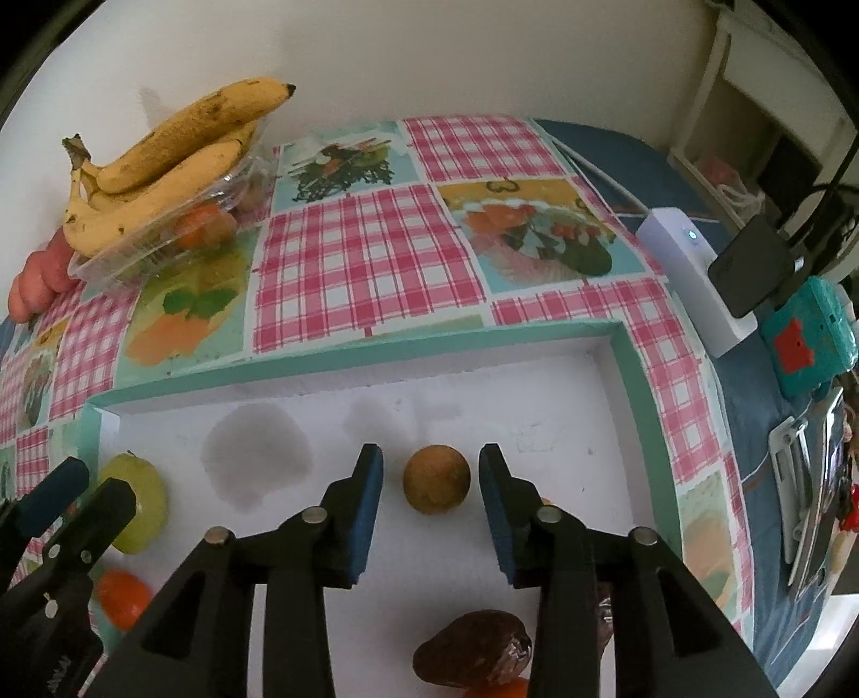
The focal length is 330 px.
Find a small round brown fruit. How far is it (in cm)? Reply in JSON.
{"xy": [436, 478], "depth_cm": 11.5}
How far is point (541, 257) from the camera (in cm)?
18.1
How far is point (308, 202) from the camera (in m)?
0.217
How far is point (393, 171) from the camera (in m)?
0.230
